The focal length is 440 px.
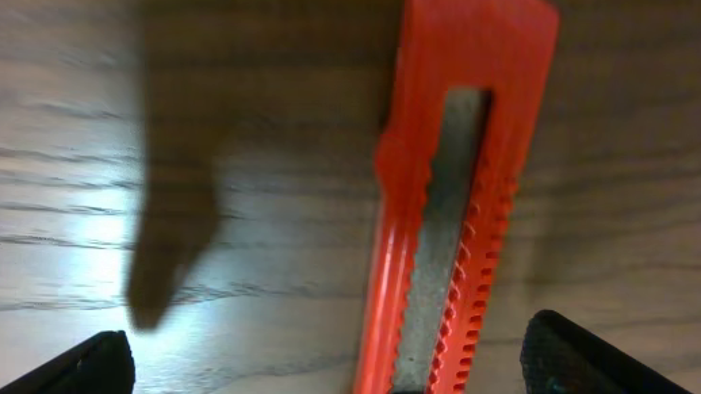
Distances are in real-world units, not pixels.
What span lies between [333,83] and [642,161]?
65 millimetres

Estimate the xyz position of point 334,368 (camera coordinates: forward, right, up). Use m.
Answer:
(0.112, -0.004, -0.044)

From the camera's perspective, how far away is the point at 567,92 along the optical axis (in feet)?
0.28

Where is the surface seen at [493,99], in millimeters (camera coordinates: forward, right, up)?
(76, 24, 16)

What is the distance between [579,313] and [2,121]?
133 millimetres

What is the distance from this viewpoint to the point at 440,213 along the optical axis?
8.7 cm

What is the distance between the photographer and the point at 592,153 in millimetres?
92

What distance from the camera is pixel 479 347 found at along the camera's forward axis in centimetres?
11.3

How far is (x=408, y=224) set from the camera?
3.33 inches

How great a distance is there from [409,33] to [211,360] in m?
0.09

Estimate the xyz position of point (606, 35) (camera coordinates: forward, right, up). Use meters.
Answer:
(0.082, 0.045, 0.029)

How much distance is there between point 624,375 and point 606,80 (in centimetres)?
5.2

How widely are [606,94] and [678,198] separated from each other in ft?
0.10

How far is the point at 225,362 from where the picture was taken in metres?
0.11

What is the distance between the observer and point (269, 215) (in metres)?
0.09

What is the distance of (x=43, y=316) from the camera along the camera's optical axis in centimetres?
9.7

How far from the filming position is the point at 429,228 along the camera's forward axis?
0.09 metres

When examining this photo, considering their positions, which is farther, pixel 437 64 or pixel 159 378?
pixel 159 378

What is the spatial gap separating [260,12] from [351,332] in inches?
2.92

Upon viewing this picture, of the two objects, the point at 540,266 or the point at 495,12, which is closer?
the point at 495,12
